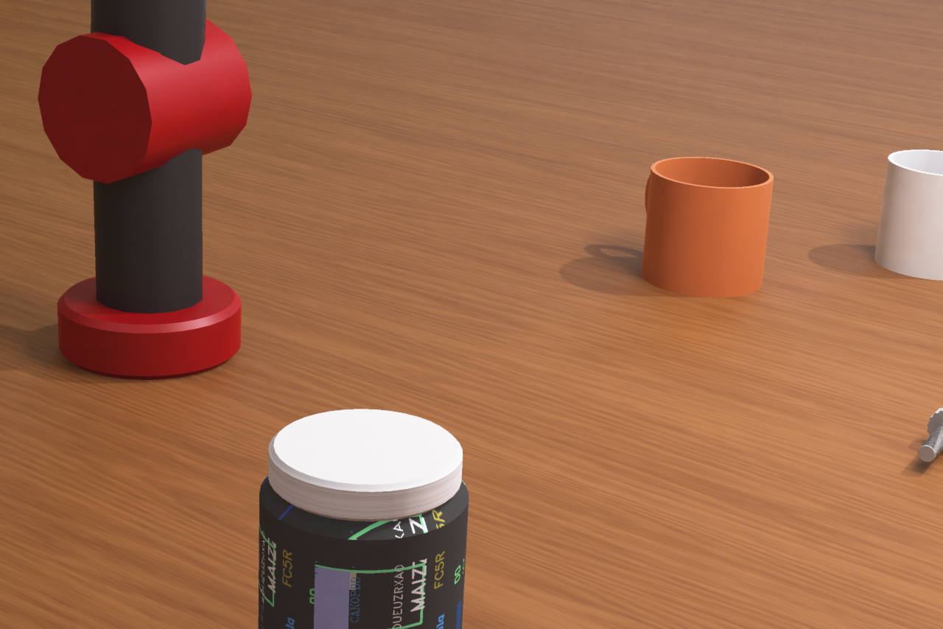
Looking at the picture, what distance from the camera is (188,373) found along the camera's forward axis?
1.006m

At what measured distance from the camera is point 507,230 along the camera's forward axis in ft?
4.367

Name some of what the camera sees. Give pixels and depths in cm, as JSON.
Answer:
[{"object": "mug", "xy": [706, 226], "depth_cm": 118.1}]

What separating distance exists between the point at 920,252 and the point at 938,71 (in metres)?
0.877

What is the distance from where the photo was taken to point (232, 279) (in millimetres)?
1183

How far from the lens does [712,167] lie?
49.32 inches

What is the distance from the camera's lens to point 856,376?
1.064m

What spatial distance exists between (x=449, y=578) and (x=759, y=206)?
613mm

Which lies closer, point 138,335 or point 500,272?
point 138,335

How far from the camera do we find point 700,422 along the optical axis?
981 millimetres

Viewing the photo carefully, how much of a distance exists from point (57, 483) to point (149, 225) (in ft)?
0.619

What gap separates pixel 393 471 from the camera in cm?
62.6

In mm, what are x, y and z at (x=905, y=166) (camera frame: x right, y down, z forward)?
(338, -115, 1309)

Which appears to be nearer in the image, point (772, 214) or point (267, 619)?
point (267, 619)

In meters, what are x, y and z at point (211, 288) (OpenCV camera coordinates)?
(-0.163, -0.016, 1.056)

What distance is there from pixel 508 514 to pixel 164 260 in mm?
281

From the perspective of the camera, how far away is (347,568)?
0.619m

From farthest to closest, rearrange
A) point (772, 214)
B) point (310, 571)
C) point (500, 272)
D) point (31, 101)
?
point (31, 101) > point (772, 214) > point (500, 272) > point (310, 571)
